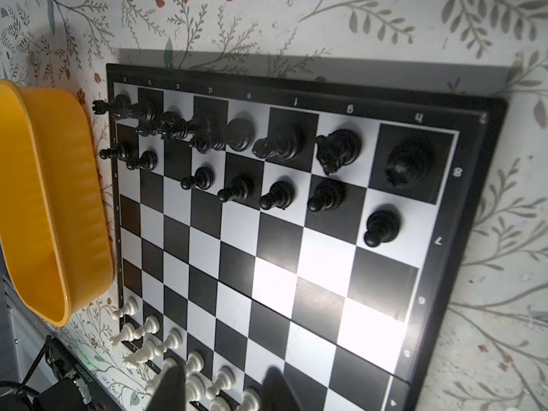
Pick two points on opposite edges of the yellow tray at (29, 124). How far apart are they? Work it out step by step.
Actual size ≈ 21.1 cm
Edges: (22, 86), (74, 311)
Apparent size = √((74 - 22)² + (311 - 86)²) = 231 px
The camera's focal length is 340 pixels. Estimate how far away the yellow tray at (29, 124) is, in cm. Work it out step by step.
Distance from the camera = focal length · actual size / apparent size = 340 · 21.1 / 231 = 31.1 cm
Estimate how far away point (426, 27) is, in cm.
16.1
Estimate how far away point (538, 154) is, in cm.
14.6
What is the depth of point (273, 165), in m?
0.212
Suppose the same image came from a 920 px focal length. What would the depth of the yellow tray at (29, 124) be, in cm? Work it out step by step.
Distance from the camera = focal length · actual size / apparent size = 920 · 21.1 / 231 = 84.0 cm
